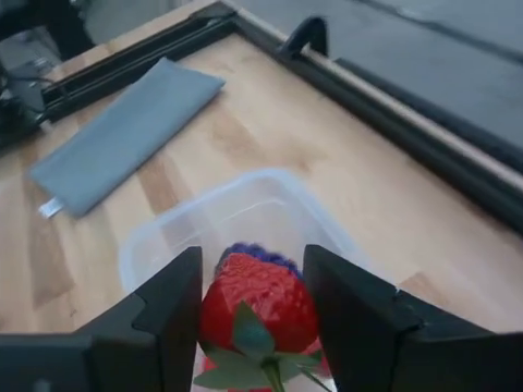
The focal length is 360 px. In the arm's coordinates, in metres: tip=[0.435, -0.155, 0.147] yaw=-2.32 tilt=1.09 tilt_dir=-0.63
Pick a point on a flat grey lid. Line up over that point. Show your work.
Flat grey lid: at (126, 130)
Spot straight below the gripper: (292, 386)
Error right in the picture ≈ -0.160 m
Error up in the picture ≈ 0.283 m
Picture right, in the arm's axes = (cos(yaw), sin(yaw)) = (cos(-2.32), sin(-2.32)) = (-0.681, -0.732)
Picture up, in the arm's axes = (-sin(yaw), cos(yaw)) = (0.732, -0.681)
Move = error right × picture right + error up × picture up = -0.160 × (-0.681, -0.732) + 0.283 × (0.732, -0.681) = (0.316, -0.076) m
Target = tip + move = (0.435, -0.155) + (0.316, -0.076) = (0.751, -0.231) m
Distance to move = √(0.316² + (-0.076)²) = 0.325 m
Already lined up (within 0.02 m)? 0.325 ≥ 0.02, so no
